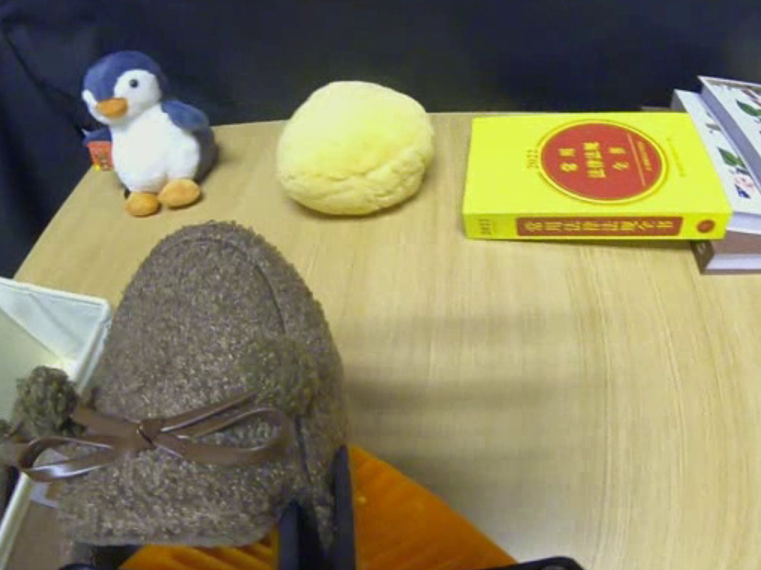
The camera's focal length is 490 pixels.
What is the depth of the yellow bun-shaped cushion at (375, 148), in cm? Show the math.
Physical size ≈ 16.4 cm
Edges: (275, 148), (435, 148)
Size in pixels = 435 - 275 = 160 px
Depth = focal length × physical size / size in pixels = 490 × 16.4 / 160 = 50.2 cm
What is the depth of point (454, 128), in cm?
61.7
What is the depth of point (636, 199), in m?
0.395
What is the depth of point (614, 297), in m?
0.399
